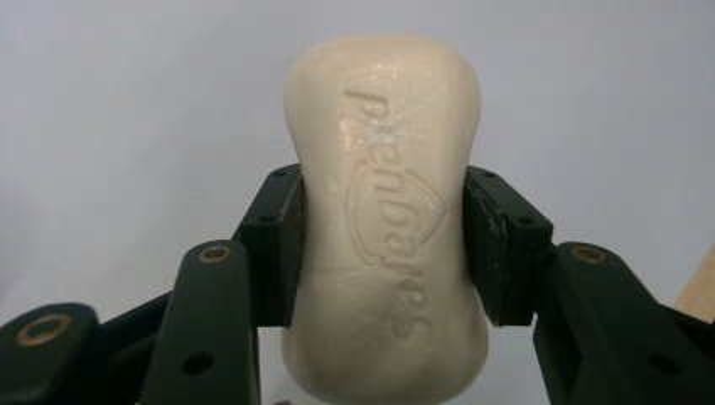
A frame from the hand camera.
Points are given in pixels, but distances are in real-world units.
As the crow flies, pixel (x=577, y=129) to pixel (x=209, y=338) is 199 mm.
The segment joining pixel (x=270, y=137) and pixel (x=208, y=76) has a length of 46 mm.
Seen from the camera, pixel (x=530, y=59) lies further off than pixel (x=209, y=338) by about 141 mm.
